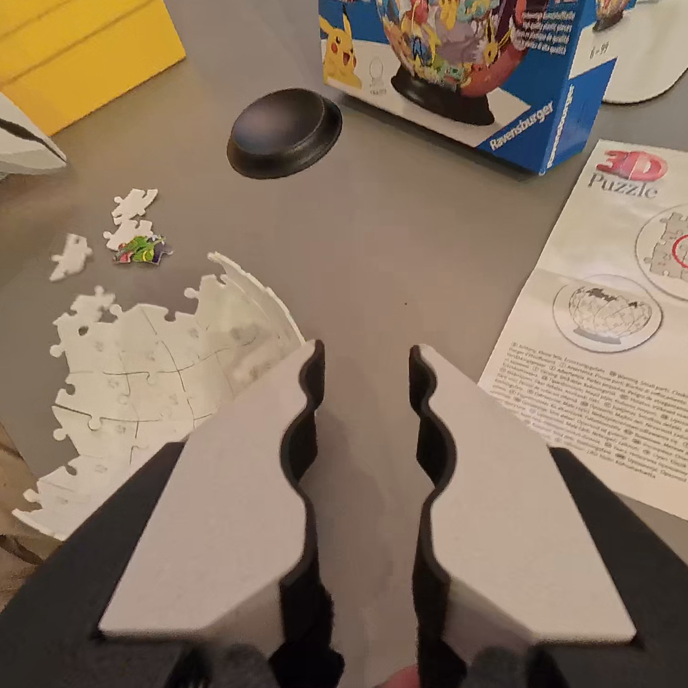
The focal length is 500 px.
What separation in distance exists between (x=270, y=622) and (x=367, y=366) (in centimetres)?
21.0

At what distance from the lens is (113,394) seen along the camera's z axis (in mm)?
253

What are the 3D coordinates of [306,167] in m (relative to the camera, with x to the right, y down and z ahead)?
(-0.026, -0.123, 0.375)

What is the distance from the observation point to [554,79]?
265 millimetres

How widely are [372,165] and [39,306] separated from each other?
0.839ft

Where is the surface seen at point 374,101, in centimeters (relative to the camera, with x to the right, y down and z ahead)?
(2.2, -16.5, 36.6)

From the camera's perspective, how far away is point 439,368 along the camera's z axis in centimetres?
11.7

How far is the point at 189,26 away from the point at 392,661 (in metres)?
0.579

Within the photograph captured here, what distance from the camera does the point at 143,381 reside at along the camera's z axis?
25.4 cm

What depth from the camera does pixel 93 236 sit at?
1.298 feet

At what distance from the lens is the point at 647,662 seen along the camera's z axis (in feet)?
0.179

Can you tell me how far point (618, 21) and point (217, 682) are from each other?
1.063ft

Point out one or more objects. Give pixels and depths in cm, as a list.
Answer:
- half-built ball shell (161, 374): 25.6 cm

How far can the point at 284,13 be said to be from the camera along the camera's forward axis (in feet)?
1.629

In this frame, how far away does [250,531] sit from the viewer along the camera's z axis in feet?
0.244
